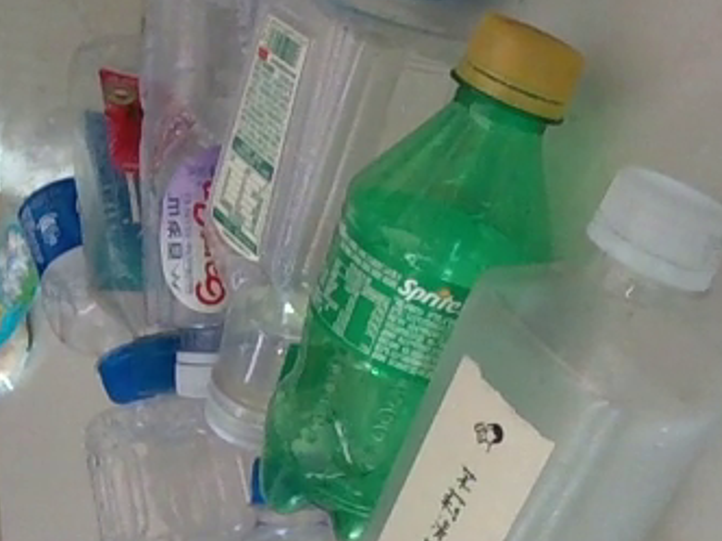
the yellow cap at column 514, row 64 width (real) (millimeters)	19
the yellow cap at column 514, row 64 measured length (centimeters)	3
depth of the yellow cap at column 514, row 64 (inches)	8
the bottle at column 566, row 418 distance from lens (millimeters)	182
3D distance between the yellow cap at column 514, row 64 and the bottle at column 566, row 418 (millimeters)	90
